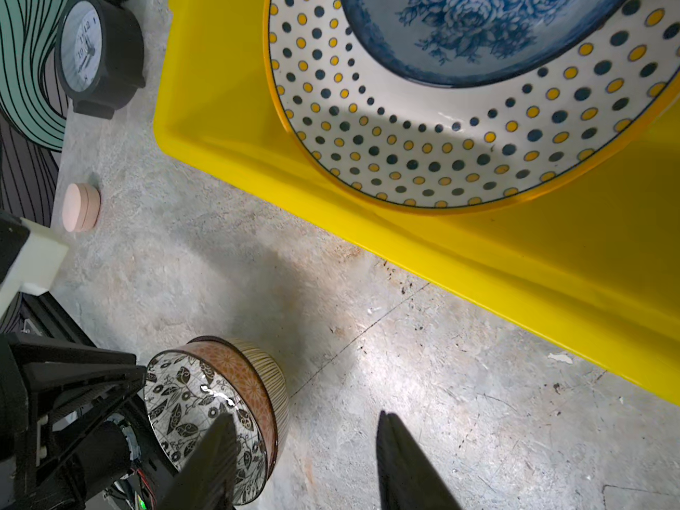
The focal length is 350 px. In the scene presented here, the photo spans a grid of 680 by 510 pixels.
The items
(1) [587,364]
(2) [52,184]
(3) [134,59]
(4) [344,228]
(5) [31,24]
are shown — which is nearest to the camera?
(4) [344,228]

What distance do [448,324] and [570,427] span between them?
8.1 cm

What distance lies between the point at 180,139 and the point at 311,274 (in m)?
0.139

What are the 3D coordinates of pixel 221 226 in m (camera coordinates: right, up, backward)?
(-0.114, 0.026, -0.325)

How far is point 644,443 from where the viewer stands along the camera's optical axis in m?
0.210

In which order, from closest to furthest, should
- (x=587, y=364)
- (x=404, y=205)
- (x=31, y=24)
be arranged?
(x=404, y=205)
(x=587, y=364)
(x=31, y=24)

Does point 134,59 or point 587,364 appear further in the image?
point 134,59

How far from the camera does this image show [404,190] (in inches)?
7.54

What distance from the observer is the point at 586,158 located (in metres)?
0.154

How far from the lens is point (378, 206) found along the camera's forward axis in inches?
7.37

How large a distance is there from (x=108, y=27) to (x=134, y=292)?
0.871 ft

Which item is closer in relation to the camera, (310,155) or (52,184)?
(310,155)

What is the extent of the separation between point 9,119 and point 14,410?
0.447 metres

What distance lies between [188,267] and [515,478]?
31.0 centimetres

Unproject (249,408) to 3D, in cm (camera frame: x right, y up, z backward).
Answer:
(-5.8, -8.9, -22.1)

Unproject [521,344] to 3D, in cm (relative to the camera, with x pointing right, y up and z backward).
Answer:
(10.8, -5.0, -22.9)

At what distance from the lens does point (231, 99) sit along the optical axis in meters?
0.239

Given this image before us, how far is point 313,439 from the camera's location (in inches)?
11.98

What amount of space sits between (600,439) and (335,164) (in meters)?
0.207

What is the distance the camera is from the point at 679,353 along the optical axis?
129 millimetres

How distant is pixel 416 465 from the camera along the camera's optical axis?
79mm

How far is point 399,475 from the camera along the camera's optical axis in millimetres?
81

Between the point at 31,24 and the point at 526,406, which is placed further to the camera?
the point at 31,24
